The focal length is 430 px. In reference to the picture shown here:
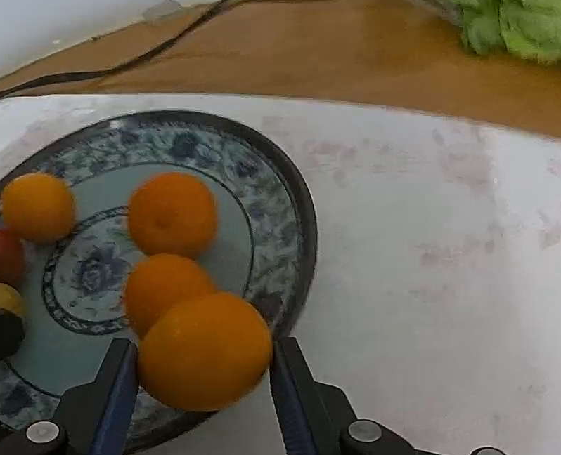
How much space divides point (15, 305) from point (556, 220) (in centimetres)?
23.7

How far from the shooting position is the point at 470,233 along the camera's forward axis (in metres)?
0.175

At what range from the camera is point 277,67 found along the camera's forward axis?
285mm

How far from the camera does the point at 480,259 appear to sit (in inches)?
6.53

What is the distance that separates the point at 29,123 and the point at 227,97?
0.148 metres

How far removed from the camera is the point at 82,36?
367 millimetres

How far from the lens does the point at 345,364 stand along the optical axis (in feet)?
0.477

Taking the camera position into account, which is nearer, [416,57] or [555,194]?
[555,194]

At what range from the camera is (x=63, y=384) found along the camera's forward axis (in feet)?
0.458

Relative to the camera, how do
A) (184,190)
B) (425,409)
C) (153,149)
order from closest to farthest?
1. (425,409)
2. (184,190)
3. (153,149)

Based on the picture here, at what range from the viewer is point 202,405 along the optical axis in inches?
4.20

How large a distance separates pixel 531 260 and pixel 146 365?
15.5 centimetres

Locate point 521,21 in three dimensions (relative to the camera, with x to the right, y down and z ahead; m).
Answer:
(0.190, -0.155, 0.267)

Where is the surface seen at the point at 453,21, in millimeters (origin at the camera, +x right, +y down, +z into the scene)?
(142, -160, 296)

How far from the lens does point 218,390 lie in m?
0.105

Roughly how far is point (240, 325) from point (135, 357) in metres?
0.029

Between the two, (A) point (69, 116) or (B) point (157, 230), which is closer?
(B) point (157, 230)

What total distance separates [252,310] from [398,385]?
6.2cm

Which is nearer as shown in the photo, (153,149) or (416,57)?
(153,149)

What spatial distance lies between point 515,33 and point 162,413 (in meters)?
0.337

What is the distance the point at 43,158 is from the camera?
210 mm

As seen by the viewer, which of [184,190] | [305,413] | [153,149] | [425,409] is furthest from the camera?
[153,149]

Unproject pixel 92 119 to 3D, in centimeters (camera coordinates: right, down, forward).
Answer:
(-12.1, -7.2, 26.0)
